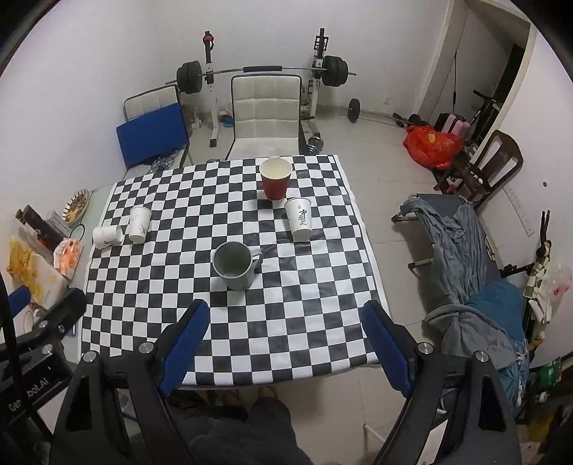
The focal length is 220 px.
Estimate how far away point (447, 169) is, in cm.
176.1
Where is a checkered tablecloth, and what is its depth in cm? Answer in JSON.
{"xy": [294, 315], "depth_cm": 52.0}
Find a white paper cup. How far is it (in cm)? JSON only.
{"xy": [139, 225], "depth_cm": 56.0}
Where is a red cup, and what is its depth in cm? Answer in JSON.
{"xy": [274, 178], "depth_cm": 59.6}
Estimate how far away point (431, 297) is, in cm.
137.1
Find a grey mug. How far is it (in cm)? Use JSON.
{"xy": [235, 264], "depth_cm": 51.7}
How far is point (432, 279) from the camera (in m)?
1.20
